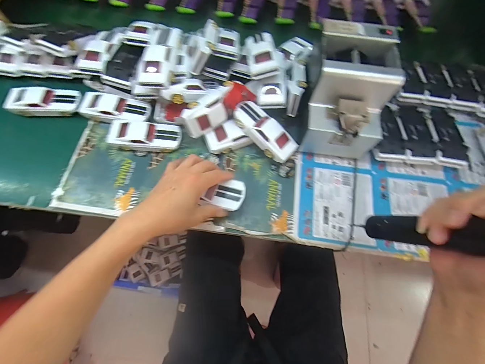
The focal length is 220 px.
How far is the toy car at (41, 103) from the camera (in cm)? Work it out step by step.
Edges: (3, 101), (80, 101)
Real size ≈ 15.4 cm
Size in pixels = 80 − 3 = 77 px
Distance from the camera = focal length × real size / size in pixels = 220 × 15.4 / 77 = 44.0 cm
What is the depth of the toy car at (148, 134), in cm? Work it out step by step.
Edges: (106, 134), (181, 140)
Real size ≈ 14.4 cm
Size in pixels = √((181 − 106)² + (140 − 134)²) = 75 px
Distance from the camera = focal length × real size / size in pixels = 220 × 14.4 / 75 = 42.2 cm
